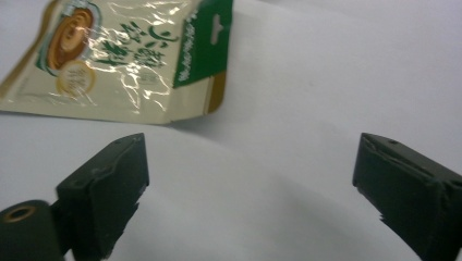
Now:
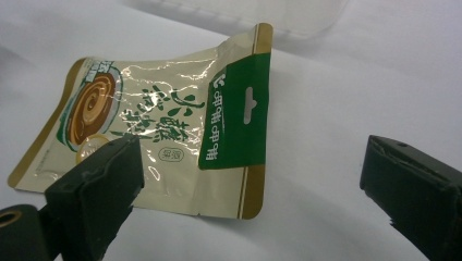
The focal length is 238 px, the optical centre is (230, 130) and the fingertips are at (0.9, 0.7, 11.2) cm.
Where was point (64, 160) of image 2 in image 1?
[44, 84]
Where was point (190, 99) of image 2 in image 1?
[165, 35]
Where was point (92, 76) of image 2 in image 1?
[70, 11]
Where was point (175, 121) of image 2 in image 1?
[152, 51]
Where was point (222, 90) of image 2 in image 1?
[194, 23]
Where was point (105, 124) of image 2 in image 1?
[84, 52]
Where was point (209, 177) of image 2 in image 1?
[181, 93]
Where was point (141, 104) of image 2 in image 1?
[119, 36]
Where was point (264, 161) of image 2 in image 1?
[225, 68]
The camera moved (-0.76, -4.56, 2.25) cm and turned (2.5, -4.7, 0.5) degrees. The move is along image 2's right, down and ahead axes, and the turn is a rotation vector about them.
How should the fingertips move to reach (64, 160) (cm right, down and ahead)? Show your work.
Match in image 1: (44, 84)
Lens distortion: small
With the camera's turn undone = (44, 84) rotated by (-2.5, 4.7, -0.5) degrees = (74, 98)
Shift in y = 98 - 160 = -62 px
Pixels from centre = 98 - 130 = -32 px
Depth = (focal length * move down - pixels from centre * move ahead) / shift = (238 * (-4.56) - (-32) * 2.25) / (-62) = (-1085.28 - (-72)) / (-62) = -1013.28 / (-62) = 16.3 cm
Right of the camera = (x - centre x) * depth / focal length = (64 - 230) * 16.3 / 238 = -11.4 cm
Down from the camera = (y - centre y) * depth / focal length = (160 - 130) * 16.3 / 238 = 2.1 cm
From the fingertips = (right, down, depth) - fingertips = (-11.4, 2.1, 16.3) - (0.9, 0.7, 11.2) = (-12.3, 1.4, 5.1) cm
Is that point where the fingertips would close? no
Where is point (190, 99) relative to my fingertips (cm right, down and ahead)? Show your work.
Match in image 1: (165, 35)
Lens distortion: small
With the camera's turn undone = (165, 35) rotated by (-2.5, 4.7, -0.5) degrees = (186, 49)
Shift in y = 49 - 99 = -50 px
Pixels from centre = 49 - 130 = -81 px
Depth = (focal length * move down - pixels from centre * move ahead) / shift = (238 * (-4.56) - (-81) * 2.25) / (-50) = (-1085.28 - (-182.25)) / (-50) = -903.03 / (-50) = 18.1 cm
Right of the camera = (x - centre x) * depth / focal length = (190 - 230) * 18.1 / 238 = -3.0 cm
Down from the camera = (y - centre y) * depth / focal length = (99 - 130) * 18.1 / 238 = -2.4 cm
From the fingertips = (right, down, depth) - fingertips = (-3.0, -2.4, 18.1) - (0.9, 0.7, 11.2) = (-3.9, -3.1, 6.9) cm
Is that point where the fingertips would close? no
